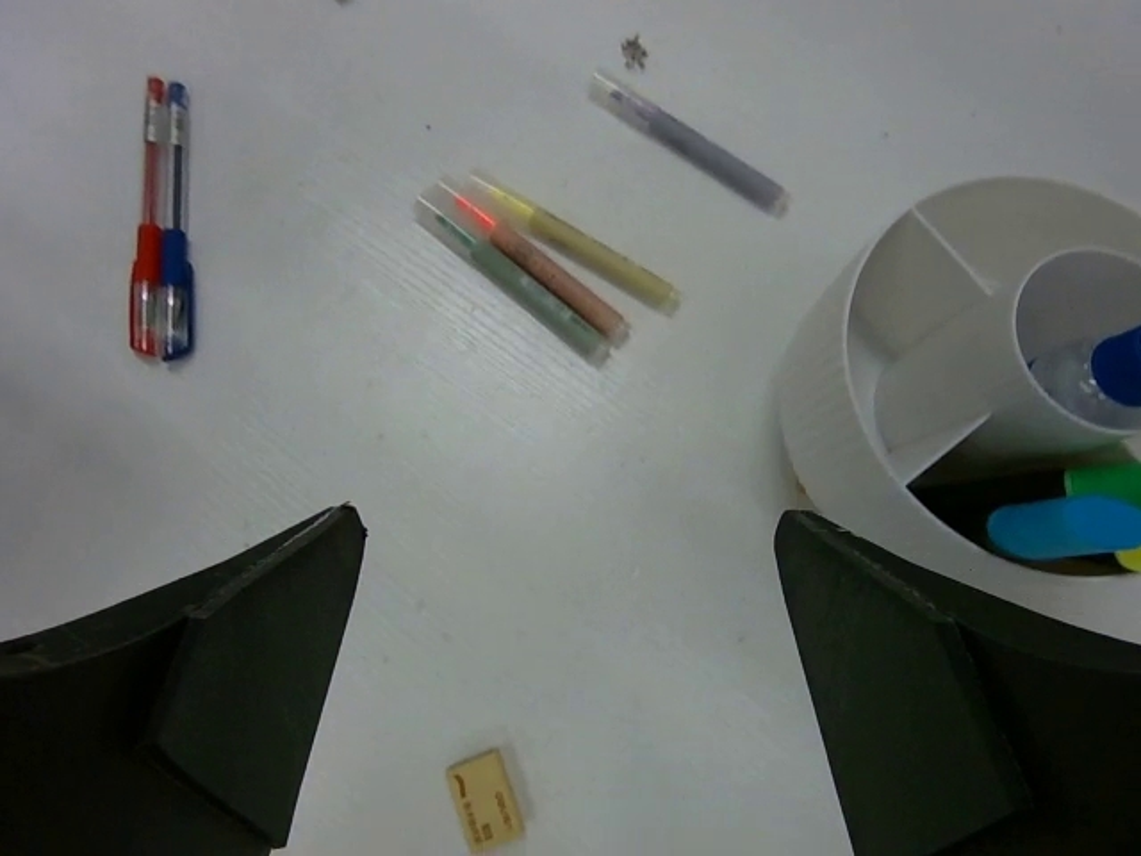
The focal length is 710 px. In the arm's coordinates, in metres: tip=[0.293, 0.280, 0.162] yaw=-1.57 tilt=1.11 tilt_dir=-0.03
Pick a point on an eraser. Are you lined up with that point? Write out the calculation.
Eraser: pixel (485, 799)
Spot straight below the gripper: (549, 566)
Gap right in the picture ≈ -0.025 m
Gap up in the picture ≈ -0.091 m
Picture right, in the arm's axes = (cos(yaw), sin(yaw)) = (cos(-1.57), sin(-1.57)) = (0.001, -1.000)
Picture up, in the arm's axes = (-sin(yaw), cos(yaw)) = (1.000, 0.001)
Move = gap right × picture right + gap up × picture up = -0.025 × (0.001, -1.000) + (-0.091) × (1.000, 0.001) = (-0.091, 0.025) m
New position = tip + move = (0.293, 0.280) + (-0.091, 0.025) = (0.202, 0.305) m
Distance to move = √((-0.091)² + 0.025²) = 0.094 m
Lined up (within 0.02 m)? 0.094 ≥ 0.02, so no
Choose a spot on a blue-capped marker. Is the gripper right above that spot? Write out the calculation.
Blue-capped marker: pixel (1115, 366)
Spot straight below the gripper: (549, 566)
Gap right in the picture ≈ 0.167 m
Gap up in the picture ≈ 0.051 m
Picture right, in the arm's axes = (cos(yaw), sin(yaw)) = (cos(-1.57), sin(-1.57)) = (0.001, -1.000)
Picture up, in the arm's axes = (-sin(yaw), cos(yaw)) = (1.000, 0.001)
Move = gap right × picture right + gap up × picture up = 0.167 × (0.001, -1.000) + 0.051 × (1.000, 0.001) = (0.051, -0.167) m
New position = tip + move = (0.293, 0.280) + (0.051, -0.167) = (0.344, 0.113) m
Distance to move = √(0.051² + (-0.167)²) = 0.175 m
Lined up (within 0.02 m)? 0.175 ≥ 0.02, so no
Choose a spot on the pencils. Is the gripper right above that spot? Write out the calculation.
Pencils: pixel (544, 268)
Spot straight below the gripper: (549, 566)
Gap right in the picture ≈ -0.003 m
Gap up in the picture ≈ 0.137 m
Picture right, in the arm's axes = (cos(yaw), sin(yaw)) = (cos(-1.57), sin(-1.57)) = (0.001, -1.000)
Picture up, in the arm's axes = (-sin(yaw), cos(yaw)) = (1.000, 0.001)
Move = gap right × picture right + gap up × picture up = -0.003 × (0.001, -1.000) + 0.137 × (1.000, 0.001) = (0.137, 0.003) m
New position = tip + move = (0.293, 0.280) + (0.137, 0.003) = (0.430, 0.283) m
Distance to move = √(0.137² + 0.003²) = 0.137 m
Lined up (within 0.02 m)? 0.137 ≥ 0.02, so no
